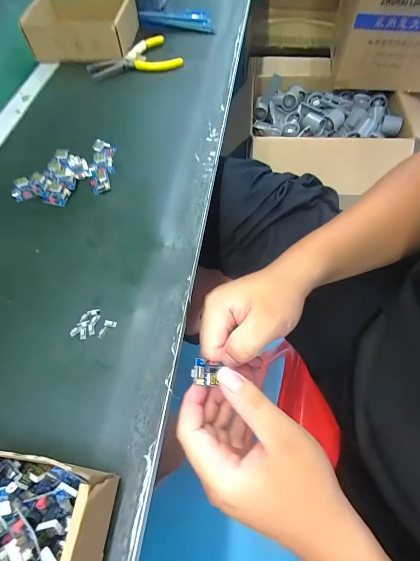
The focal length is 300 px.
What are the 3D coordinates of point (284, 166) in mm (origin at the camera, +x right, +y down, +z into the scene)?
(259, -398, 1038)

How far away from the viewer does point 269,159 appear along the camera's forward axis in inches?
40.21

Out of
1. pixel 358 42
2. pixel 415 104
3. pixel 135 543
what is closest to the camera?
pixel 135 543

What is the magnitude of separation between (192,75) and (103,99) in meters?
0.155

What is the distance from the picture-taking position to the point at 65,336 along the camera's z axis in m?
0.284

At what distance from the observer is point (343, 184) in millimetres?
1086

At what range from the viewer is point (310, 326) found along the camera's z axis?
0.436m

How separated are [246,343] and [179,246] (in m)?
0.141

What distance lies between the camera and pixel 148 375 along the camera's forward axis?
26.7 cm

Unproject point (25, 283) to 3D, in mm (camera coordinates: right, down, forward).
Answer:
(-192, 3, 316)

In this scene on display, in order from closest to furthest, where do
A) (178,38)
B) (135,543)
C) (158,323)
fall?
(135,543) → (158,323) → (178,38)

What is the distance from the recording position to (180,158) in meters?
0.405

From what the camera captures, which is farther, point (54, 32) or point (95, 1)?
point (95, 1)

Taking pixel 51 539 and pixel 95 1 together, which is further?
pixel 95 1

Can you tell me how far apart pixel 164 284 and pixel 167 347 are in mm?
66

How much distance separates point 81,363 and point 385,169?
112.6cm

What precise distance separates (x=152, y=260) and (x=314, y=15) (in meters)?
1.695

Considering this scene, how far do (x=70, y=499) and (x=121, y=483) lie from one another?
0.046 m

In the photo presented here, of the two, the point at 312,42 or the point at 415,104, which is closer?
the point at 415,104

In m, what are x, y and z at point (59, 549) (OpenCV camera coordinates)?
(-0.088, 0.157, 0.179)

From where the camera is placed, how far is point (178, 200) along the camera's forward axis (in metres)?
0.365

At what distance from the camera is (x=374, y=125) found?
3.134 feet

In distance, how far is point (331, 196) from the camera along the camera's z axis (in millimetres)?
446
